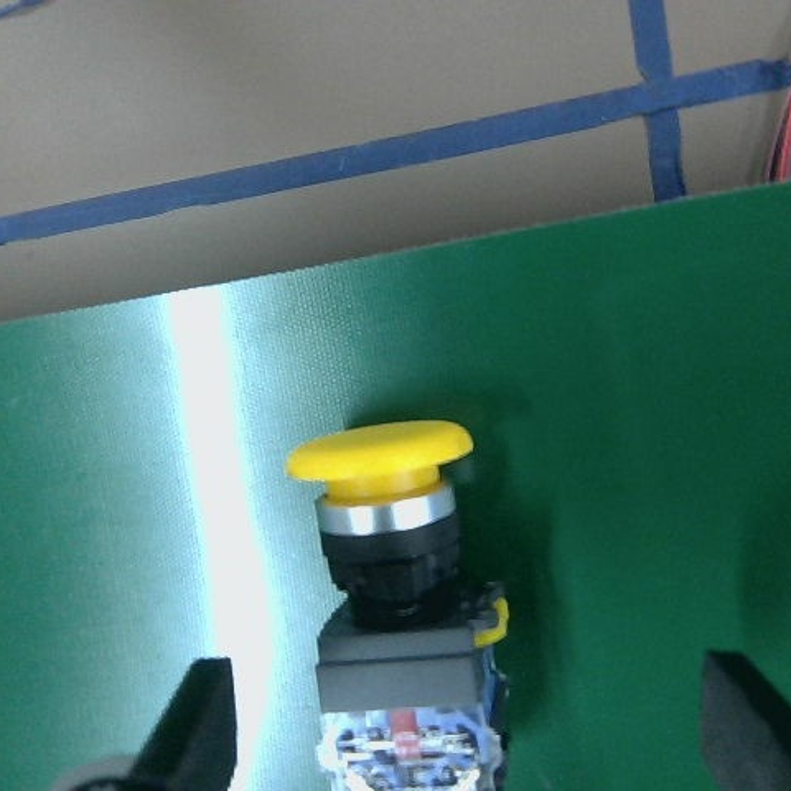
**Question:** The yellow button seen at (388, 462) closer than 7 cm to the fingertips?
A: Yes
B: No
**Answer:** A

